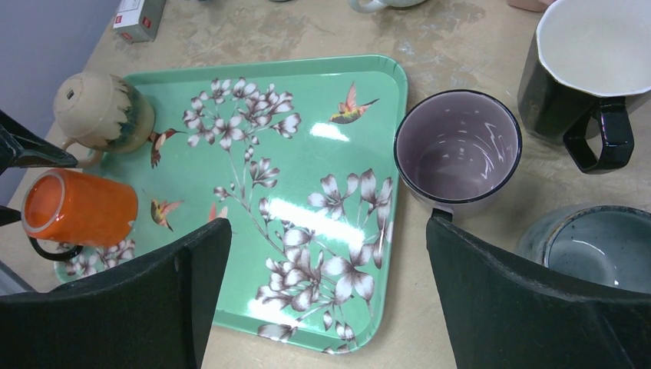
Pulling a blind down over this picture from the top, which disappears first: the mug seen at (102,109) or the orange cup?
the mug
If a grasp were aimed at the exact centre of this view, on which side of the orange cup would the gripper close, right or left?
right
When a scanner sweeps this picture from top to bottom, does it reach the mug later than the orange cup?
no
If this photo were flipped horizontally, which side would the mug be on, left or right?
right
